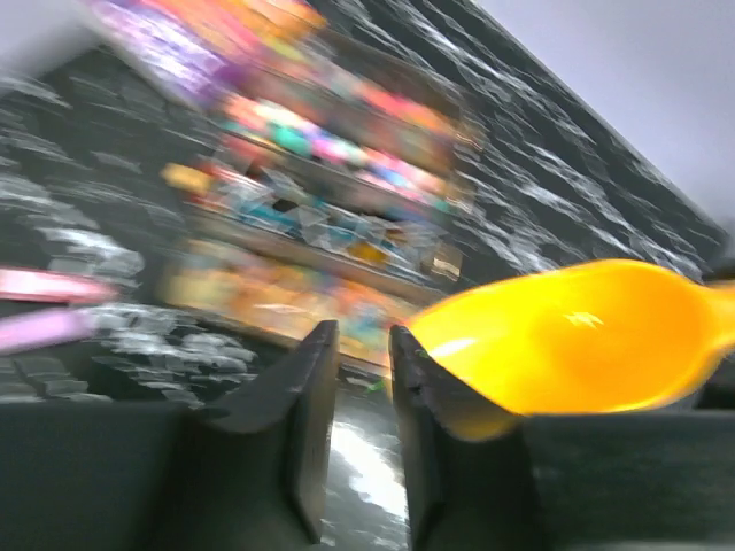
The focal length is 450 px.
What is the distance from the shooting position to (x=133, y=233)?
15.80 inches

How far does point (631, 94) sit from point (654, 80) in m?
0.032

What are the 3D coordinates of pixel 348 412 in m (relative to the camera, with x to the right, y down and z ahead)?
(-0.019, 0.123, 0.413)

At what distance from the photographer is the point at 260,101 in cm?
45.3

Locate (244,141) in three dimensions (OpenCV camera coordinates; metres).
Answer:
(-0.119, -0.132, 0.426)

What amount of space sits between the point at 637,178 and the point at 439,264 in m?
0.350

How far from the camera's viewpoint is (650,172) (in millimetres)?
625

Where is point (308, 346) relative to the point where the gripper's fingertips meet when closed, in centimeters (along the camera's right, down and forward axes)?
(-1.4, -0.2, -3.1)

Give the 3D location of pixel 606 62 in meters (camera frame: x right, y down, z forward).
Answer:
(0.325, -0.297, 0.605)

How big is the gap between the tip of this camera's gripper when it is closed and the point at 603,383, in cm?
9.8

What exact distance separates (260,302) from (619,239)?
459 millimetres

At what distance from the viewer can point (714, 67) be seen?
1.776 feet

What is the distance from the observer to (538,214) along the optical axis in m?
0.545

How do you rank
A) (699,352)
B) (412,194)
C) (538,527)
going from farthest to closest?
1. (412,194)
2. (699,352)
3. (538,527)

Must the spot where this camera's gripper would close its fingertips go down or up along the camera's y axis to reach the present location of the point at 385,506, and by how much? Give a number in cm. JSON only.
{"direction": "down", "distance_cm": 18.4}

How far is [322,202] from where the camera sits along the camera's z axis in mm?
453

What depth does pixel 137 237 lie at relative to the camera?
401mm

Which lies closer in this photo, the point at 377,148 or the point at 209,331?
the point at 209,331

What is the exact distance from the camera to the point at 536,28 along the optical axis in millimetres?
624

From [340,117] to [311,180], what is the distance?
3.44 inches

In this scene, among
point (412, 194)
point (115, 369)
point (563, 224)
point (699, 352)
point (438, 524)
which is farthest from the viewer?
point (563, 224)

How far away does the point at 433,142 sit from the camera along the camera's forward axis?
1.655 feet

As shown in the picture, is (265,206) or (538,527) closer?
(538,527)

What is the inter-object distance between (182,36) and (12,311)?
305 millimetres

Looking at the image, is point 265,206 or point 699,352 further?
point 265,206

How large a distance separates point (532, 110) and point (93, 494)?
25.74 inches

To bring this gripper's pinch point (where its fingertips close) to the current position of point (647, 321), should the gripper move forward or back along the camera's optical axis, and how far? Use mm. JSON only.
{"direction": "forward", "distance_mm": 25}
